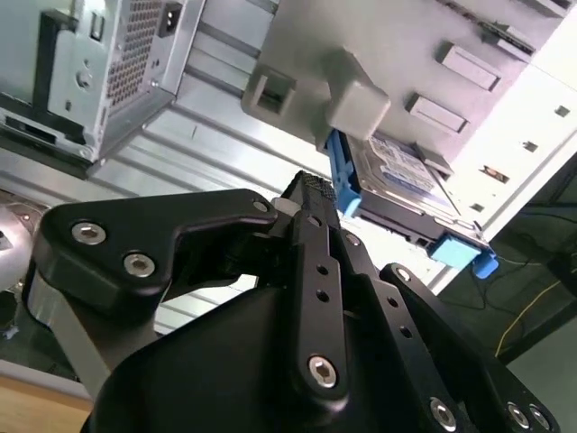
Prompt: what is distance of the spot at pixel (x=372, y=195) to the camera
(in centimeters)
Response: 21.9 centimeters

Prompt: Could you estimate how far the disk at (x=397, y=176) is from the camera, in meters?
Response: 0.260 meters

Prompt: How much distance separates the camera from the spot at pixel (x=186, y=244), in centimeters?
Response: 9.0 centimeters

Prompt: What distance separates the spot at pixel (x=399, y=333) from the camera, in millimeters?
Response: 82 millimeters

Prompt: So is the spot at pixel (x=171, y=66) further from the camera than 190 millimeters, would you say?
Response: yes

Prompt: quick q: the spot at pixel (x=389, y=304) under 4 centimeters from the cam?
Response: no

